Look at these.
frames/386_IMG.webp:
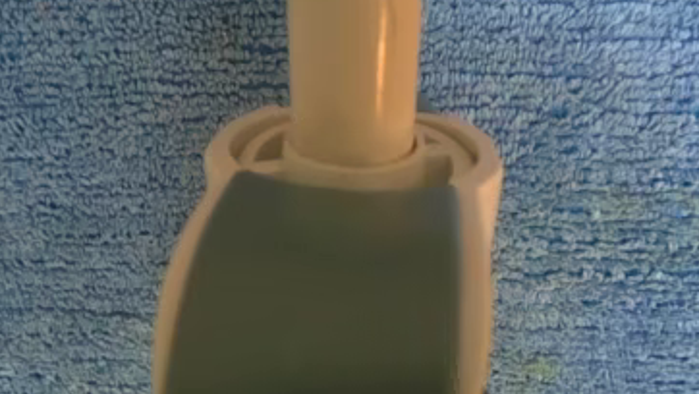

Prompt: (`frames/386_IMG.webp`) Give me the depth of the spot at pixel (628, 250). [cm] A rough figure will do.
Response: About 15 cm.

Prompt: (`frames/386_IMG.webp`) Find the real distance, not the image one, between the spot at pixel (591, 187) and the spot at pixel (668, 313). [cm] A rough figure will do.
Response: About 4 cm.

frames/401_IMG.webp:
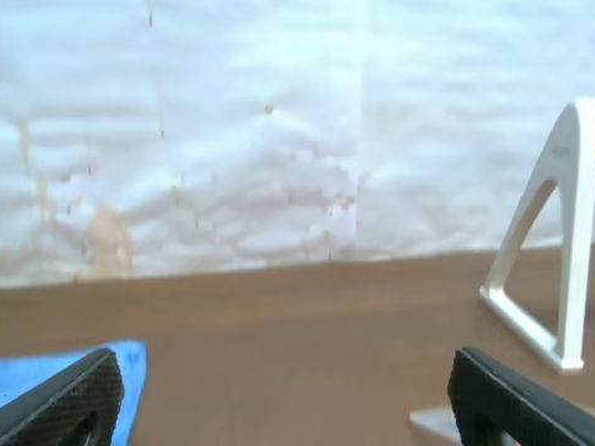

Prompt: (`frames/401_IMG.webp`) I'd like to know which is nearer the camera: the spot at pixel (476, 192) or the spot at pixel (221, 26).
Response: The spot at pixel (221, 26).

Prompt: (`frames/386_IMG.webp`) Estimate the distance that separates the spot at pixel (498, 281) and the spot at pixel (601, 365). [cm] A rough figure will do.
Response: About 3 cm.

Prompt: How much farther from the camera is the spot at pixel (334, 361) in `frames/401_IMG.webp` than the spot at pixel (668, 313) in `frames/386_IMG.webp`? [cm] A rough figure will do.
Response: 30 cm.

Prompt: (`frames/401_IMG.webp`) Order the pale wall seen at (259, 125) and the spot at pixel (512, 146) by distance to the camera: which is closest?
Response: The pale wall seen at (259, 125).

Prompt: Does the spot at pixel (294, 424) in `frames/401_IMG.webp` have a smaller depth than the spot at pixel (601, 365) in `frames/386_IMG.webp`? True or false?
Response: False.

